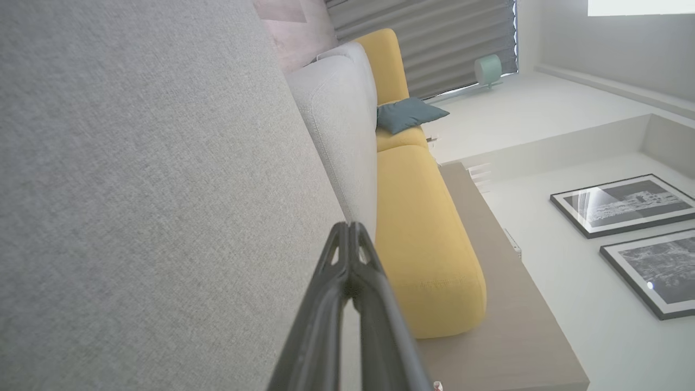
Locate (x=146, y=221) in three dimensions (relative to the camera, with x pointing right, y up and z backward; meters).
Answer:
(-0.113, -0.008, -0.146)

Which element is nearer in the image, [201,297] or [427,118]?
[201,297]

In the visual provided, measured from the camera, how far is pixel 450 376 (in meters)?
0.856

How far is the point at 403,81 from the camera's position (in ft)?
8.975

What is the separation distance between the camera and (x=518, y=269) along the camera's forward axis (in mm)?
1097

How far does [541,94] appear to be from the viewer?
8.329 ft

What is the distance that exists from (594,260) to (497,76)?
94.21 inches

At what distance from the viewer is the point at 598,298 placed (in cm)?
113.7

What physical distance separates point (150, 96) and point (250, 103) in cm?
11.5

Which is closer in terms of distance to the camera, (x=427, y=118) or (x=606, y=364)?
(x=606, y=364)

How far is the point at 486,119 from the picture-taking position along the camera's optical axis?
2.426 metres

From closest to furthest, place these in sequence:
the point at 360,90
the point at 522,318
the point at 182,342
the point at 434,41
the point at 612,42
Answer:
the point at 182,342 → the point at 522,318 → the point at 360,90 → the point at 612,42 → the point at 434,41

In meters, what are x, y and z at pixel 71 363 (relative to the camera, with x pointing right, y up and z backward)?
(-0.120, -0.068, -0.107)

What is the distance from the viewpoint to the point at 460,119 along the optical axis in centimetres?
263.8

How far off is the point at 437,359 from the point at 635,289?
0.989 meters

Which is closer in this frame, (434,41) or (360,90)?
(360,90)

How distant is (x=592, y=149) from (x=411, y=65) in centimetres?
231.4

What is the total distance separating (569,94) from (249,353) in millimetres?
3174

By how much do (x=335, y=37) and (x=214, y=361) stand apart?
3.681 metres

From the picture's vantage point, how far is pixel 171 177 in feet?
0.540

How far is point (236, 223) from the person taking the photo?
0.210m

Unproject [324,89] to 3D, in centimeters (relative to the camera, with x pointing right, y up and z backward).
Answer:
(-6.3, 32.9, -73.6)

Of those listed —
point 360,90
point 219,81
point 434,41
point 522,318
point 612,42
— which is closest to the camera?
point 219,81
